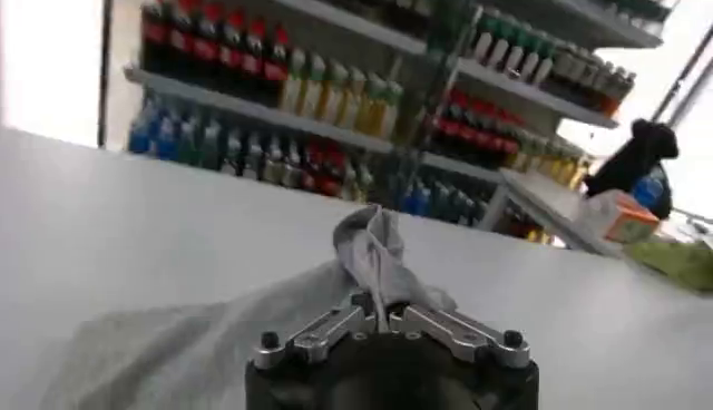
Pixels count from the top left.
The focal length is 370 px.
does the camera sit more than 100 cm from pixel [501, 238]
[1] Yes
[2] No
[2] No
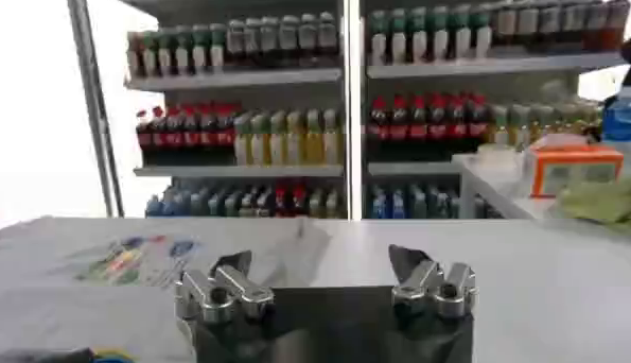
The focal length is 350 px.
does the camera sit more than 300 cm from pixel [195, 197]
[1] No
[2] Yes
[1] No
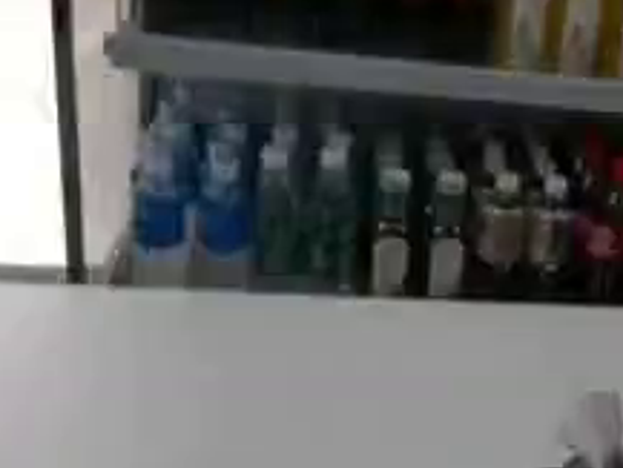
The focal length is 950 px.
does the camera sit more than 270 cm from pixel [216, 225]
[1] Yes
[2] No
[2] No
